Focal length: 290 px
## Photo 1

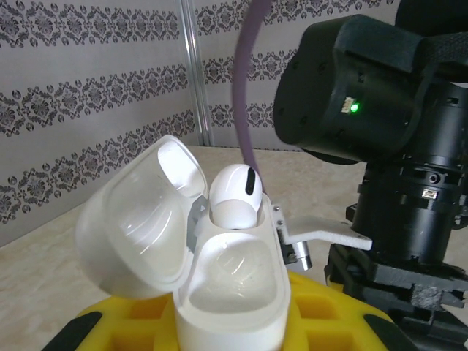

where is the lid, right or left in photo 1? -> Left.
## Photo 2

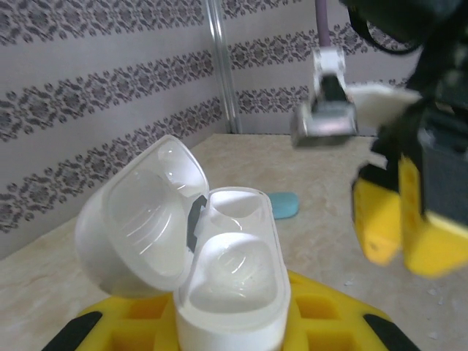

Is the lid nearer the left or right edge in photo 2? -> Left.
